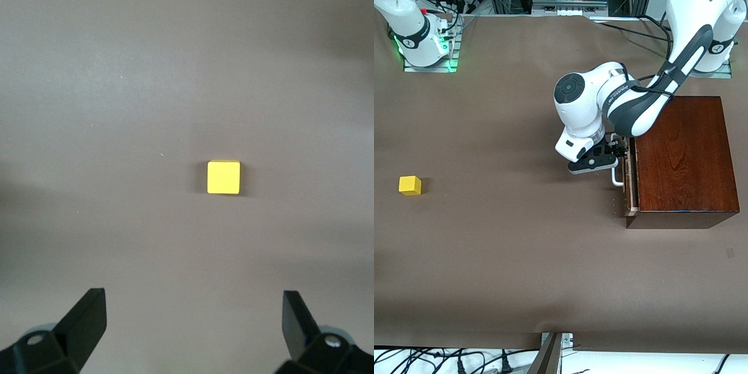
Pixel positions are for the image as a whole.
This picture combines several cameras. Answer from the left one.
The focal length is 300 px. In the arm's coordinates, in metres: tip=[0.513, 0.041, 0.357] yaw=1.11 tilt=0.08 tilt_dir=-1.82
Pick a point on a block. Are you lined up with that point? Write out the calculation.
Block: pixel (224, 178)
Where the gripper would land: (224, 194)
Error right in the image ≈ 0.002 m
Error up in the image ≈ 0.034 m
Image right, in the arm's axes = (cos(yaw), sin(yaw)) = (cos(1.11), sin(1.11)) = (0.445, 0.896)
Image up, in the arm's axes = (-sin(yaw), cos(yaw)) = (-0.896, 0.445)
Move = error right × image right + error up × image up = 0.002 × (0.445, 0.896) + 0.034 × (-0.896, 0.445) = (-0.030, 0.017) m
New position = tip + move = (0.513, 0.041) + (-0.030, 0.017) = (0.483, 0.058) m
Length of the move = √((-0.030)² + 0.017²) = 0.034 m
Lined up (within 0.02 m)? 0.034 ≥ 0.02, so no
